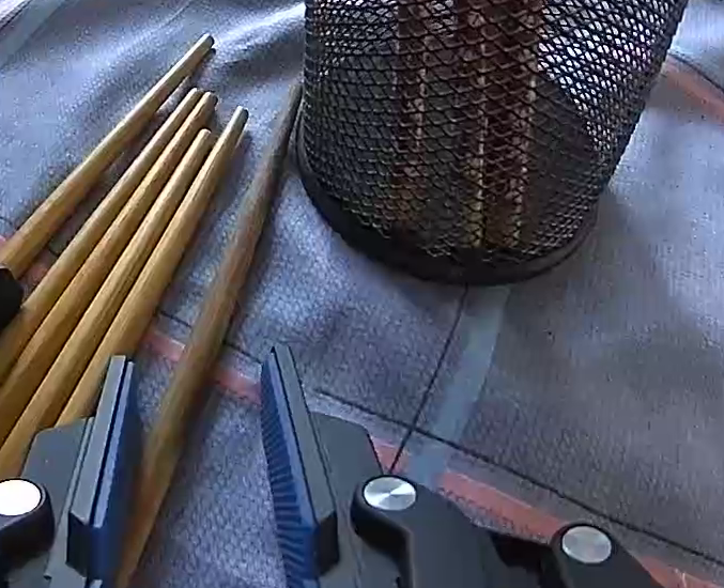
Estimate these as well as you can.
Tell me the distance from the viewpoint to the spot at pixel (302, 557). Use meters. 0.082 m
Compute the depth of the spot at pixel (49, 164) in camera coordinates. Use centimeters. 15.0 cm
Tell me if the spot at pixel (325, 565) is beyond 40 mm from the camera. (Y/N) Y
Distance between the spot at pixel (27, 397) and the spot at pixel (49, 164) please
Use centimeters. 6.5 cm
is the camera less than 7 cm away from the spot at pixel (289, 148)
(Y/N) N
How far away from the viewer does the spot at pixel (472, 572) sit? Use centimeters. 7.3 cm
